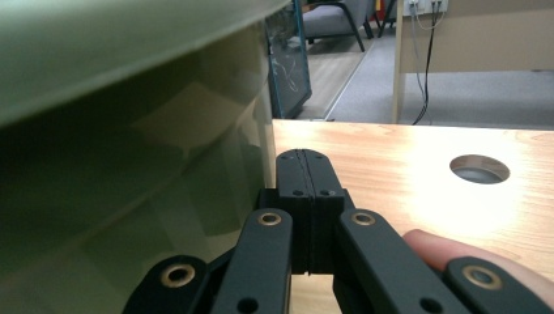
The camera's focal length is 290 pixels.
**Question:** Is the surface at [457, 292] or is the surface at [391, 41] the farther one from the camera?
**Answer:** surface at [391, 41]

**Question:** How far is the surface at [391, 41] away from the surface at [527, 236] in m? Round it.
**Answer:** 3.4

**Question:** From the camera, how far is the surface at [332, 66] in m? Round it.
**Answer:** 2.8

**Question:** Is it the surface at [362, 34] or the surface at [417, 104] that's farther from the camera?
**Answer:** surface at [362, 34]

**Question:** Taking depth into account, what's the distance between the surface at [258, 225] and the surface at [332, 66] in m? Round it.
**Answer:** 2.9

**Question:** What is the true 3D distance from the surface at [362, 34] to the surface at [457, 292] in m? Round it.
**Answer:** 3.7

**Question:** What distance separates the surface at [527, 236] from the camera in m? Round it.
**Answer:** 0.2

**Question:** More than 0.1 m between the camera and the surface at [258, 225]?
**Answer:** Nope.

